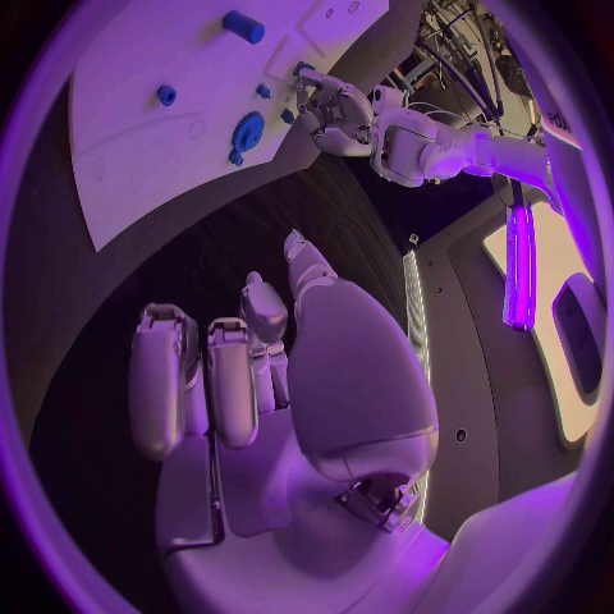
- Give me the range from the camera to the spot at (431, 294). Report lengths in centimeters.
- 168.4 cm.
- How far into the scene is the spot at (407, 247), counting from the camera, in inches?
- 90.7 in.
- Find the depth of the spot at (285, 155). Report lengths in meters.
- 0.436 m.
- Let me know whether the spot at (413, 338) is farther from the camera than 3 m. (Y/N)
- N.
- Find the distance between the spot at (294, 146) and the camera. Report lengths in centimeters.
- 42.7 cm.
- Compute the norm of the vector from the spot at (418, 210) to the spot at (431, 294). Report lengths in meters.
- 1.092 m.
